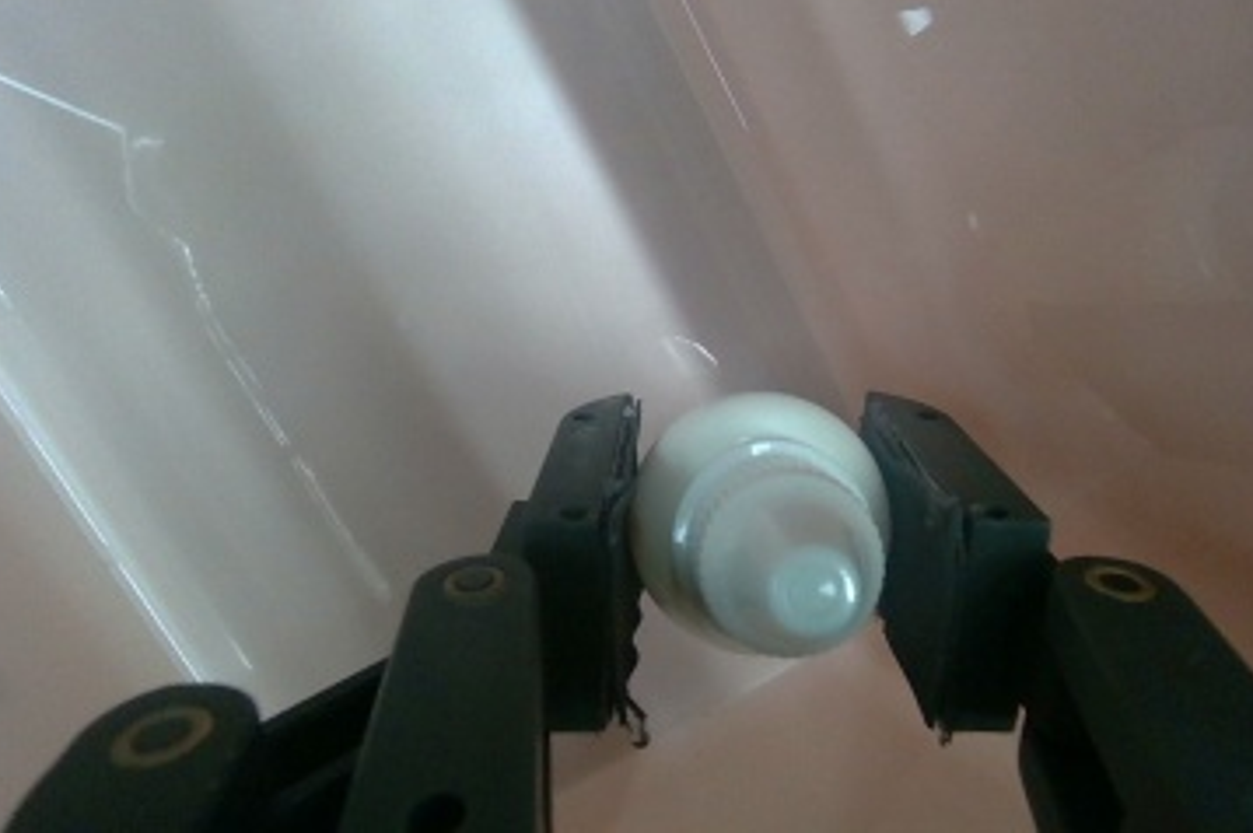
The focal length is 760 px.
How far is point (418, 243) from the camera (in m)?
0.146
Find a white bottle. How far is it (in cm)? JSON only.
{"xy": [761, 495], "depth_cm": 7.9}
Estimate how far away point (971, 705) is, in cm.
7.7
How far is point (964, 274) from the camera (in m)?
0.160
